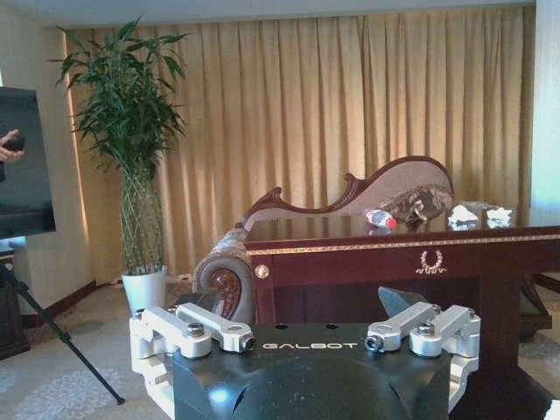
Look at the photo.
- point (300, 262) depth: 110 centimetres
- point (121, 371) depth value: 189 centimetres
- point (540, 108) vs the bottle at (381, 220) closest: The bottle at (381, 220)
- estimated depth of point (437, 283): 150 centimetres
- point (41, 62) camera range: 272 centimetres
- point (16, 24) depth (from camera): 249 centimetres
